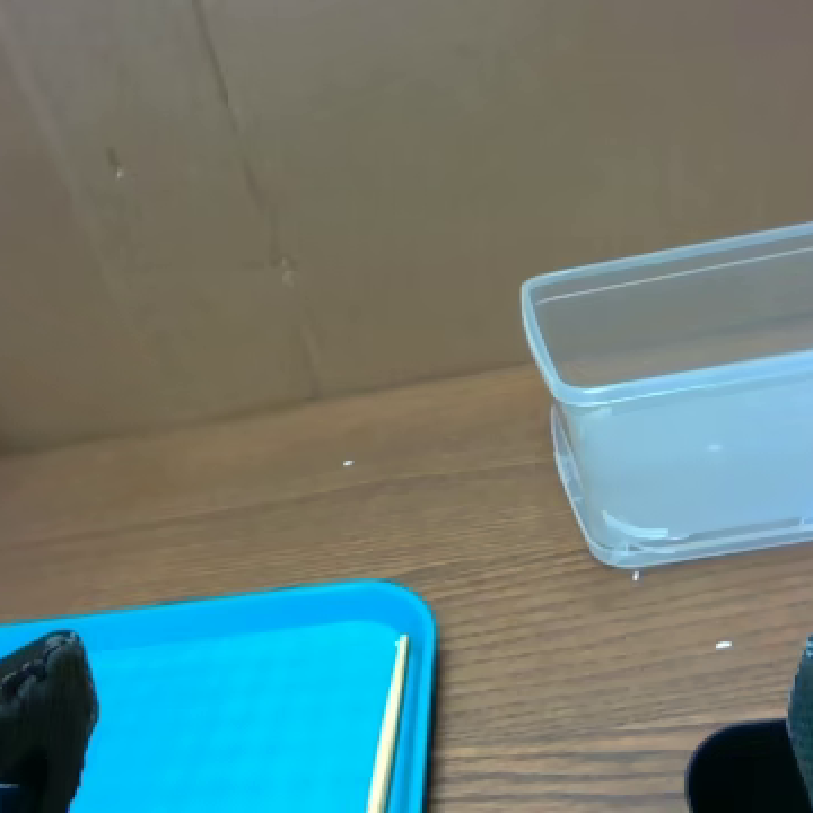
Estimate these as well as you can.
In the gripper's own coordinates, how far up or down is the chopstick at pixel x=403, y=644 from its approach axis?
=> down 17.6 cm
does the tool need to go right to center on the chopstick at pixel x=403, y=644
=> no
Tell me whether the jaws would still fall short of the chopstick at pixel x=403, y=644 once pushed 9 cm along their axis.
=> yes
